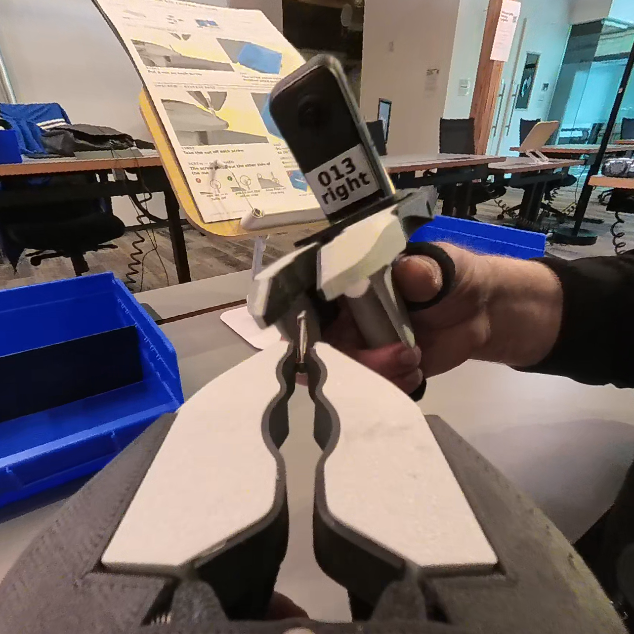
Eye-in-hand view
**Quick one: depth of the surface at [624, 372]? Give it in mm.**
301

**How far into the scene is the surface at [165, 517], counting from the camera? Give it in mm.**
64

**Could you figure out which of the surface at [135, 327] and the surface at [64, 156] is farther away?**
surface at [64, 156]

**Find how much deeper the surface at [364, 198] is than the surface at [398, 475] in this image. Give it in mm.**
200

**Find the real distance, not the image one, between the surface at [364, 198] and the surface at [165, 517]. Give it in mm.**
243

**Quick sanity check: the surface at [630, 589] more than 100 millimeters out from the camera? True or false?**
True

